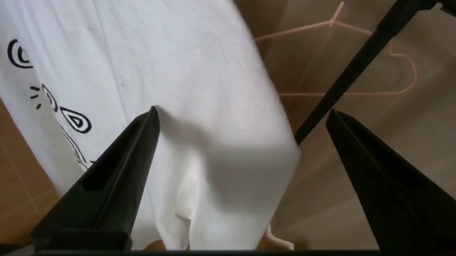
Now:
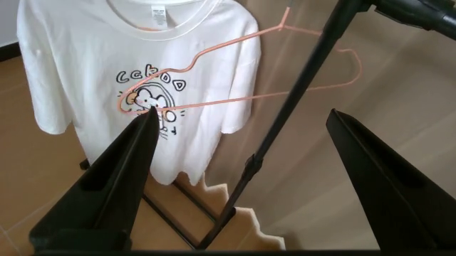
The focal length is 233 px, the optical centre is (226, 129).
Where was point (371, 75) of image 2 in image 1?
[413, 84]
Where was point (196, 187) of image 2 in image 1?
hidden
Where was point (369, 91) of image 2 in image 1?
[409, 101]
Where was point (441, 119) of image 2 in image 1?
out of view
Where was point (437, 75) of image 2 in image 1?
out of view
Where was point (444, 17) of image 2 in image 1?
out of view
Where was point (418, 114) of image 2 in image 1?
out of view
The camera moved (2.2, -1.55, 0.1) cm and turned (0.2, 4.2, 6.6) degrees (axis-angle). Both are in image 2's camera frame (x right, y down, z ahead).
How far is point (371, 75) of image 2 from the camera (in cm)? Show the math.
In image 1: (413, 84)
Lens distortion: small
Corrected for the turn = (413, 84) rotated by (-0.2, -4.2, -6.6) degrees = (380, 68)
Disparity in x = 380 − 371 = 9 px, too small to triangulate
Depth ≈ 48.0 cm
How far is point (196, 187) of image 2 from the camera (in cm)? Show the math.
In image 1: hidden, so can't triangulate
Depth ≈ 131.6 cm
